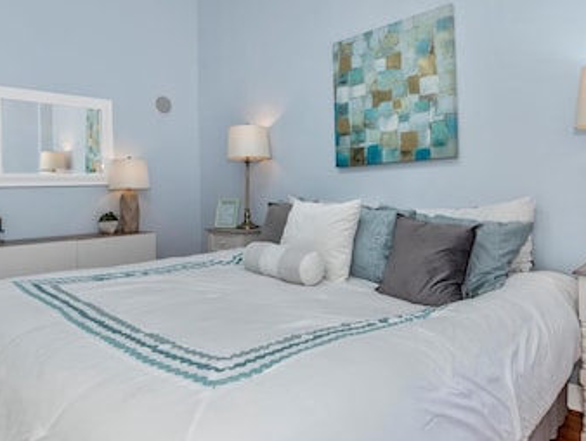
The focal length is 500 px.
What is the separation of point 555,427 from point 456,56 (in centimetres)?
190

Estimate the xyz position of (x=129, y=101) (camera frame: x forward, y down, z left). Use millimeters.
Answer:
(4065, -974, 1317)

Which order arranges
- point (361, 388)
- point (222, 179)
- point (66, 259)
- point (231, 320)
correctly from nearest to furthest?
point (361, 388) → point (231, 320) → point (66, 259) → point (222, 179)

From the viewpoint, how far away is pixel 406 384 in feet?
4.01

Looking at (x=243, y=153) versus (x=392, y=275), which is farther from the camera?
(x=243, y=153)

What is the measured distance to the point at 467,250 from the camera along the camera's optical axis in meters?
2.05

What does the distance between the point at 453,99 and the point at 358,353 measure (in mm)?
1955

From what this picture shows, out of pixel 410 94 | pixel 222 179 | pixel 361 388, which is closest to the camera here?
pixel 361 388

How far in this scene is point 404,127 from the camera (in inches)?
117

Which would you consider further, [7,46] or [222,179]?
[222,179]

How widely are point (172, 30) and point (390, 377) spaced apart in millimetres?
3889

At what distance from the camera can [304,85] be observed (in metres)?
3.58

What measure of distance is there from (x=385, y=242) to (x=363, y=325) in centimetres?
86

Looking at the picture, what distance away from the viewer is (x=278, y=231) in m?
2.83

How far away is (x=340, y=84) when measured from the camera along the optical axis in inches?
130

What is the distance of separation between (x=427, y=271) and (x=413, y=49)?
1.52 metres

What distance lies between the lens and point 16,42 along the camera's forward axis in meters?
3.46

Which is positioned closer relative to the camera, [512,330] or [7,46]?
[512,330]

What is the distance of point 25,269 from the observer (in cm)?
331

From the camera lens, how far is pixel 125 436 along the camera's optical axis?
97 centimetres

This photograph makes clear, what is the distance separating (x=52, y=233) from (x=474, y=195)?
291 cm

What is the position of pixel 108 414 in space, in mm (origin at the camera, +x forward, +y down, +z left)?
(1038, 374, 359)

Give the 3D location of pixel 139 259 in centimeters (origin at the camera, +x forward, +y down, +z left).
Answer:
(385, 28, 114)
